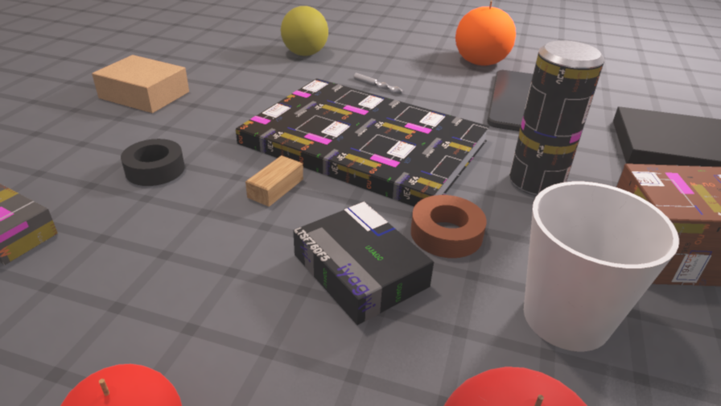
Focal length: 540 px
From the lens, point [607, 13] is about 0.986 metres away.
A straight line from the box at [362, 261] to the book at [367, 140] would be 0.190 metres long.
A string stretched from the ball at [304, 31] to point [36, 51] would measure 0.377 metres.
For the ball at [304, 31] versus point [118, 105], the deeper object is the ball at [304, 31].
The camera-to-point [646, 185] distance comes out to 0.415 metres.
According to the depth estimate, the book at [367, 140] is 0.548 metres from the camera.
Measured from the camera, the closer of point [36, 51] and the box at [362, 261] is the box at [362, 261].
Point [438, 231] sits 0.434 metres from the camera.
